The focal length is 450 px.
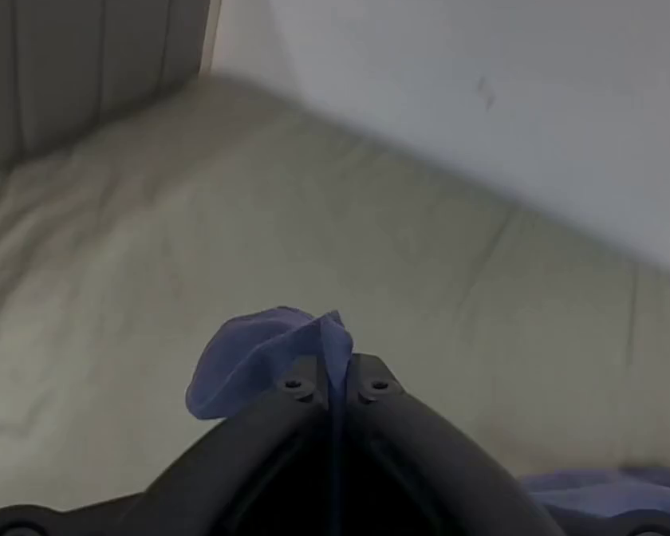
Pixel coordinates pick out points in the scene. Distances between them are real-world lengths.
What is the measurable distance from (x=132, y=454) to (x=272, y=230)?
344mm

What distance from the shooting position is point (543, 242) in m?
0.76

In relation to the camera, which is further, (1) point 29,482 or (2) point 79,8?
(2) point 79,8

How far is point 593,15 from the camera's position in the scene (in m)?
0.60

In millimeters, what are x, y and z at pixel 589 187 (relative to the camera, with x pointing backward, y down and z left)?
(-791, -138, -502)

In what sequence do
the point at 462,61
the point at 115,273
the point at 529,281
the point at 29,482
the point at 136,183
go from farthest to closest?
the point at 462,61 → the point at 529,281 → the point at 136,183 → the point at 115,273 → the point at 29,482

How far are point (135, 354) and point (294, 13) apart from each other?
709 mm

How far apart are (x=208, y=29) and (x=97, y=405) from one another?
0.76 metres

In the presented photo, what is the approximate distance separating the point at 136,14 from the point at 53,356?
1.774 ft

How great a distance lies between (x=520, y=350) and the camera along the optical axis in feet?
1.85

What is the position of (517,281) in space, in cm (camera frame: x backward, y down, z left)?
(-66.3, 2.9, -27.7)

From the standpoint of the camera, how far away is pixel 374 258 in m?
0.62

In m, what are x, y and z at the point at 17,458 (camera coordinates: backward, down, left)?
(-0.310, 0.179, 0.264)

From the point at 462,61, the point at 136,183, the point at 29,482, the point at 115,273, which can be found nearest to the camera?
the point at 29,482

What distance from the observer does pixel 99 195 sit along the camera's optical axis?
21.82 inches

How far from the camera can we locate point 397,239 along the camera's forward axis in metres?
0.66

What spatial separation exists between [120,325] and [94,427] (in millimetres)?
117

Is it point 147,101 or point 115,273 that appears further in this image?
point 147,101

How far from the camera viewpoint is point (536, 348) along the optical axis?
573mm

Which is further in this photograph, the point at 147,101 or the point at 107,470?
the point at 147,101

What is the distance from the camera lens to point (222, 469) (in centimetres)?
7.3

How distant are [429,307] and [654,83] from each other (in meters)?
0.57

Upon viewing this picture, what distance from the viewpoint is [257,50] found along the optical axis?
2.865 feet
